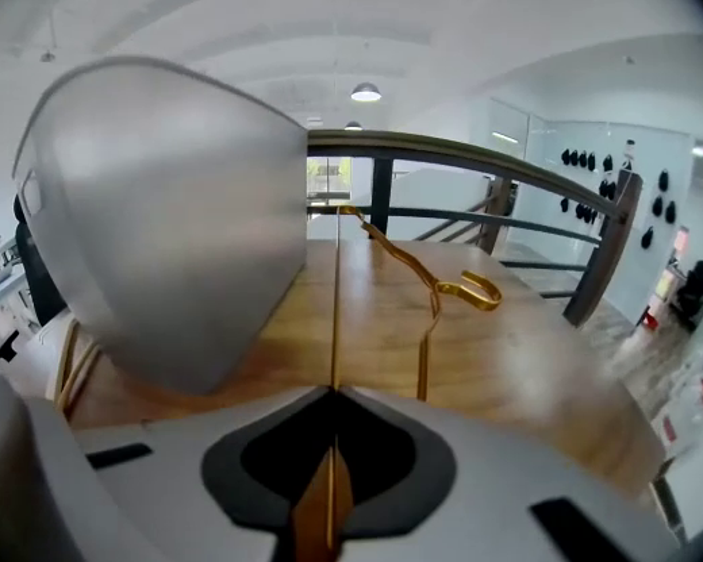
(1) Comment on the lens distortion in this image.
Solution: Strong fisheye curvature, especially near the edges.
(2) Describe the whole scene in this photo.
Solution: A wide-angle view shows a gripper over a wooden surface, with a large grey, smooth-sided object on the left and a thin gold-coloured hanger-like item with a hook standing near the middle. A dark railing runs along the back of the surface. Beyond it is a bright white room with ceiling lamps and a wall of dark objects on the right.
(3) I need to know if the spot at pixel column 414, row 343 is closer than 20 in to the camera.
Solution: Yes
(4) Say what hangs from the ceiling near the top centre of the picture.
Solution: It is a dome-shaped pendant lamp that is switched on.
